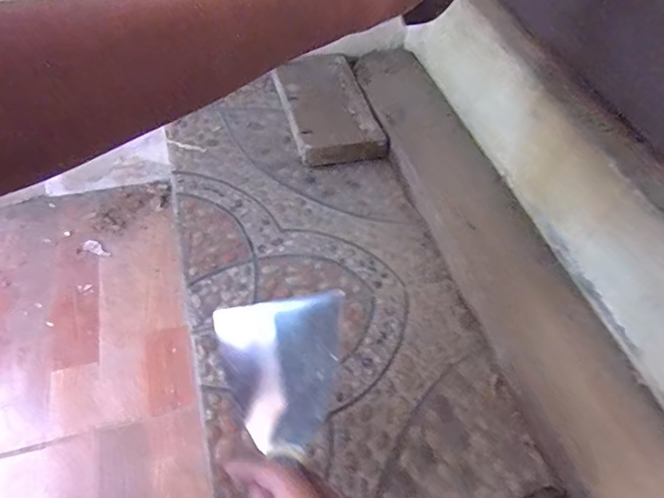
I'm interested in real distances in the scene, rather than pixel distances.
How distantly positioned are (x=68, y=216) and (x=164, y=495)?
457 mm

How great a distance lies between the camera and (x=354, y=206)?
567mm

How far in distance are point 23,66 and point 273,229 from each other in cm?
33.8

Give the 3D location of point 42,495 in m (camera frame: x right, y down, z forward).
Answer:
(-0.317, 0.270, 0.526)

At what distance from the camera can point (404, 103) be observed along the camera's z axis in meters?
0.65

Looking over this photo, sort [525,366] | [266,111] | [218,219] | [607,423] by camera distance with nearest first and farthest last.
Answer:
1. [607,423]
2. [525,366]
3. [218,219]
4. [266,111]

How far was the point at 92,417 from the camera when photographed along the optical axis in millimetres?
578

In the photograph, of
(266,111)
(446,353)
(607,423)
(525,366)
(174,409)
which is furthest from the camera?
(266,111)

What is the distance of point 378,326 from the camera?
47.0 centimetres

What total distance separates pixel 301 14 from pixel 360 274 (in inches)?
11.46

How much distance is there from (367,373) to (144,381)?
0.32 meters

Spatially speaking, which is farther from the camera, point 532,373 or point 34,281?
point 34,281

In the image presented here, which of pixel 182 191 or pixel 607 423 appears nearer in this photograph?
pixel 607 423

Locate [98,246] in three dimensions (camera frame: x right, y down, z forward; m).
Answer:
(-0.352, -0.003, 0.722)

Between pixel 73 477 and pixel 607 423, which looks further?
pixel 73 477

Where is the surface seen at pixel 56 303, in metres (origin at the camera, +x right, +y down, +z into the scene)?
(-0.380, 0.075, 0.661)

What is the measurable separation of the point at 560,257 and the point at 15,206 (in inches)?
30.51

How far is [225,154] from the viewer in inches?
23.72

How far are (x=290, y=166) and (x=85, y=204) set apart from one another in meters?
0.40

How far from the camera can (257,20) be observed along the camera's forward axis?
259 millimetres

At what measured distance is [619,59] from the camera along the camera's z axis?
1.284 feet

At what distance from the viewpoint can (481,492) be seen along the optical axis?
0.38m

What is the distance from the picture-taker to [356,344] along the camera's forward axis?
45.6 cm
